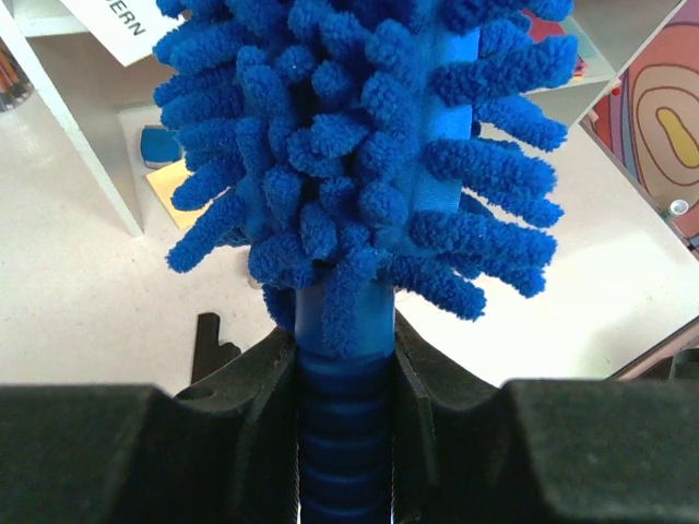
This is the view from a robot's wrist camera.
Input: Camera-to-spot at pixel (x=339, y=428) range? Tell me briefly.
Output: Estimated at 3.9 inches.
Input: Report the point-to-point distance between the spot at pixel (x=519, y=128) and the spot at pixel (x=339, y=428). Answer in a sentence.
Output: I get 3.1 inches.
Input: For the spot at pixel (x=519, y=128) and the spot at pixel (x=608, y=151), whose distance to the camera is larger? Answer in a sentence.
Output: The more distant is the spot at pixel (x=608, y=151).
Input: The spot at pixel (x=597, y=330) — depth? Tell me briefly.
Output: Maybe 19.3 inches.
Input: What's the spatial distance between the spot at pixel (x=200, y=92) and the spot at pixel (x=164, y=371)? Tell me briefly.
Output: 14.4 inches
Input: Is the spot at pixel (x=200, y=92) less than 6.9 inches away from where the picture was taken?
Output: yes
